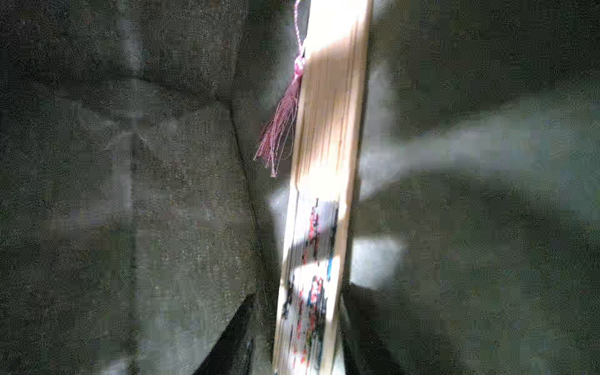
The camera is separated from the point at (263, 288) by 14.8 cm.
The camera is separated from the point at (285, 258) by 12.2 cm.
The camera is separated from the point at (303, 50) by 11.4 cm.
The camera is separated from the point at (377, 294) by 7.8 cm.
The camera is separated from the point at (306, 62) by 11.0 cm.
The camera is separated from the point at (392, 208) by 7.3 cm.
